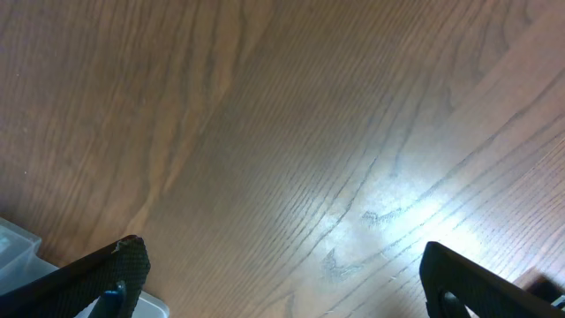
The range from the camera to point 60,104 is 27.5 centimeters.
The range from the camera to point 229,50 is 25.0 centimeters.
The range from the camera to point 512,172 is 27.1 centimeters.
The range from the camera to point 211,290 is 33.3 centimeters.
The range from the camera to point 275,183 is 28.7 centimeters.
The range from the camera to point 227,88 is 26.1 centimeters.
